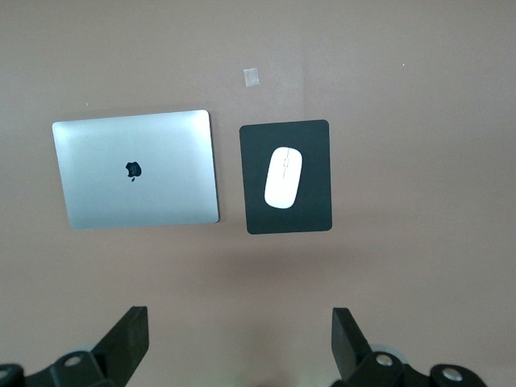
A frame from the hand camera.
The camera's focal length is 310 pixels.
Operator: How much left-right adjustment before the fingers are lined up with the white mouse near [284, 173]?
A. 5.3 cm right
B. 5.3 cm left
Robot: A
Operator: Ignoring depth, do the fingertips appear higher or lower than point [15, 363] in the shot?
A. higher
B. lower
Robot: A
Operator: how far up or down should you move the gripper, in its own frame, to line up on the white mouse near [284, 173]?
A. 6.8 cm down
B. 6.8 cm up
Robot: B
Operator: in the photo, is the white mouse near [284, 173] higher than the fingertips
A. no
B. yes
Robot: B
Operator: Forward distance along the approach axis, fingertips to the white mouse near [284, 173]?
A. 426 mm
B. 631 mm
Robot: A
